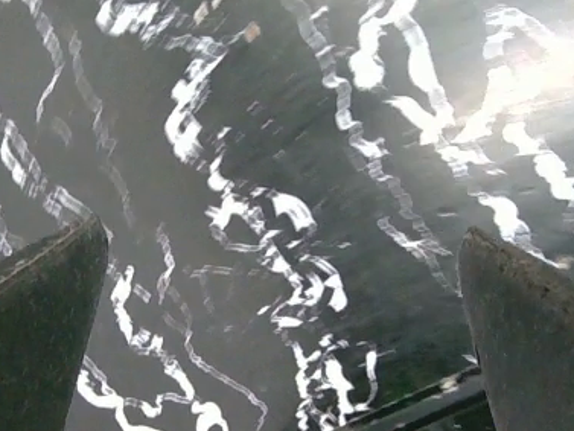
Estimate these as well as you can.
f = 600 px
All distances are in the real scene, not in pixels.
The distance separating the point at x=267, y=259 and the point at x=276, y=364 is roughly 69 mm.
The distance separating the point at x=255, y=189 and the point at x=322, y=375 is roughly 123 mm.
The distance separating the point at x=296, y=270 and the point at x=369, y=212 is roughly 55 mm.
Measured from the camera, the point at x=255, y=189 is 336 mm away.
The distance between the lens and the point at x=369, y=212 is 334 mm.
